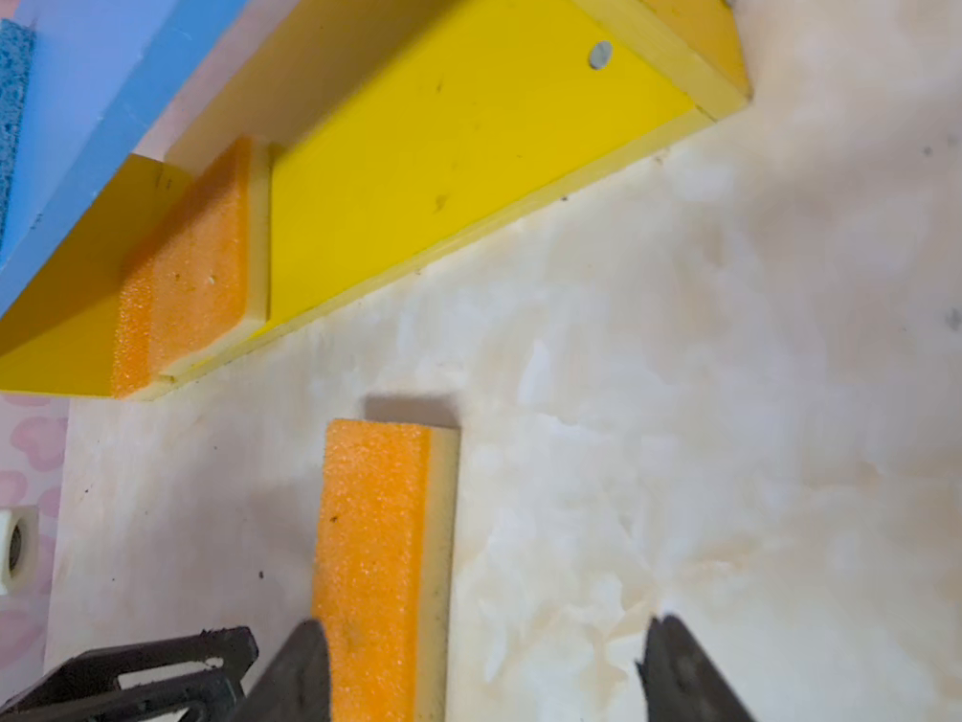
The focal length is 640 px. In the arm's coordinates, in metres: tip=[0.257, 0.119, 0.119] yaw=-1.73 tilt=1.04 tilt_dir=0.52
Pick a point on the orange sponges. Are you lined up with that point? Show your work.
Orange sponges: at (186, 277)
Going straight down, the gripper lands at: (787, 576)
Gap right in the picture ≈ -0.353 m
Gap up in the picture ≈ 0.144 m
Picture right, in the arm's axes = (cos(yaw), sin(yaw)) = (cos(-1.73), sin(-1.73)) = (-0.159, -0.987)
Picture up, in the arm's axes = (-sin(yaw), cos(yaw)) = (0.987, -0.159)
Move = gap right × picture right + gap up × picture up = -0.353 × (-0.159, -0.987) + 0.144 × (0.987, -0.159) = (0.198, 0.326) m
Target = tip + move = (0.257, 0.119) + (0.198, 0.326) = (0.455, 0.445) m
Length of the move = √(0.198² + 0.326²) = 0.381 m
Lined up (within 0.02 m)? 0.381 ≥ 0.02, so no
